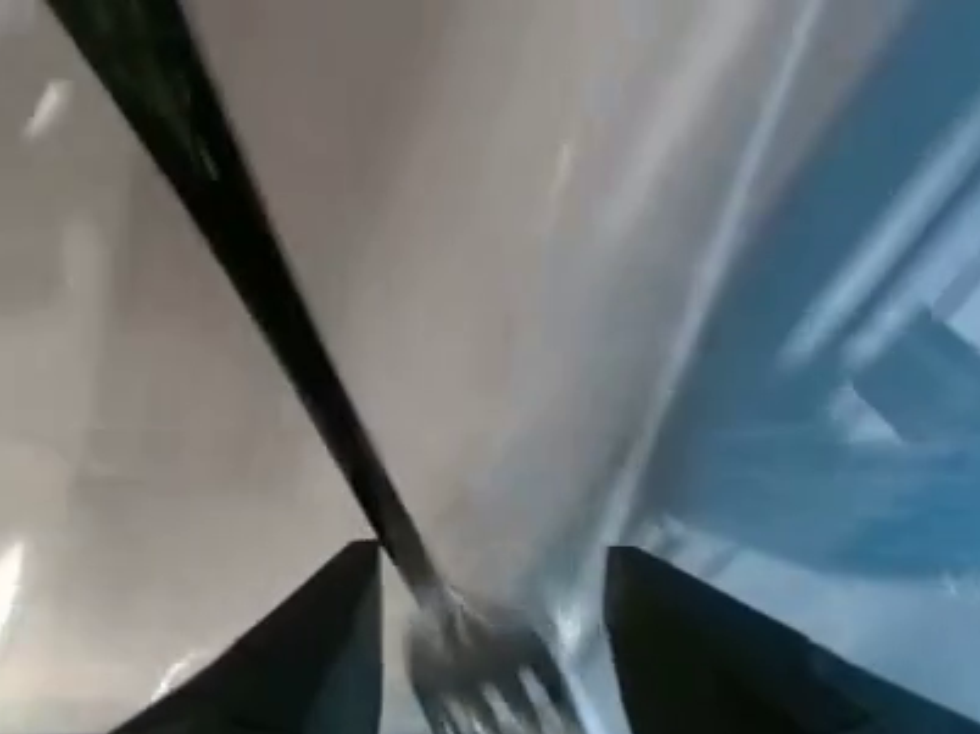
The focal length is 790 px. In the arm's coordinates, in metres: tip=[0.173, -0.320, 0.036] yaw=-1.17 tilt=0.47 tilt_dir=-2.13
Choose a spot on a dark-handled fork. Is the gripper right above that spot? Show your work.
Dark-handled fork: pixel (340, 452)
Spot straight below the gripper: (434, 394)
Error right in the image ≈ -0.017 m
Error up in the image ≈ -0.010 m
Image right, in the arm's axes = (cos(yaw), sin(yaw)) = (cos(-1.17), sin(-1.17)) = (0.390, -0.921)
Image up, in the arm's axes = (-sin(yaw), cos(yaw)) = (0.921, 0.390)
Move = error right · image right + error up · image up = -0.017 · (0.390, -0.921) + (-0.010) · (0.921, 0.390) = (-0.016, 0.012) m
New position = tip + move = (0.173, -0.320) + (-0.016, 0.012) = (0.157, -0.308) m
Distance to move = √((-0.016)² + 0.012²) = 0.02000 m
Lined up (within 0.02 m)? 0.02000 ≥ 0.02, so no
